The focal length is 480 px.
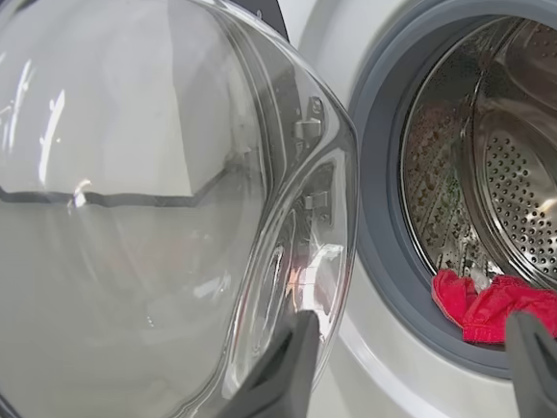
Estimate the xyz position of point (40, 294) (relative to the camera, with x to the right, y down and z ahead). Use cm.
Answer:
(-9.7, 3.7, 21.9)

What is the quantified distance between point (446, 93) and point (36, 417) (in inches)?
26.98

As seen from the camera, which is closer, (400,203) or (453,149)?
(400,203)

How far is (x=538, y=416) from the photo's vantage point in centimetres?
7.0

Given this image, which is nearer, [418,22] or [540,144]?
[418,22]

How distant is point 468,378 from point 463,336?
44 millimetres

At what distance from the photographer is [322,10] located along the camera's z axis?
0.494 meters

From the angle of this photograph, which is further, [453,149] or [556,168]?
[453,149]

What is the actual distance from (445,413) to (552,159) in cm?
45.3

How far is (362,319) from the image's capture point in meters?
0.550

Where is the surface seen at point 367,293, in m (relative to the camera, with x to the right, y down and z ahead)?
(0.100, 0.096, 0.535)

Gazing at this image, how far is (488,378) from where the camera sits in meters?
0.411

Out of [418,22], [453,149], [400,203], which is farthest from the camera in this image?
[453,149]

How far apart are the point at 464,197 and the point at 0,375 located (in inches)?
29.42

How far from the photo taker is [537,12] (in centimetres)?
32.3

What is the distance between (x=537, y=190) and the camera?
2.340 feet

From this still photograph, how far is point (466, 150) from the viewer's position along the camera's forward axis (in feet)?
2.656

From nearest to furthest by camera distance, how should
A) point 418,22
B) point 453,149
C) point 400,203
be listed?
point 418,22
point 400,203
point 453,149

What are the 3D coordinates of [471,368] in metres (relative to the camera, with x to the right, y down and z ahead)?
(0.187, 0.155, 0.422)

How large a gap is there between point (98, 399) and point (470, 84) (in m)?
0.716

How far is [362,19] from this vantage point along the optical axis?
0.467 metres

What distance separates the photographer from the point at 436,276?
525mm

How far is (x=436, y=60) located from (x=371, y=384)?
0.369 meters
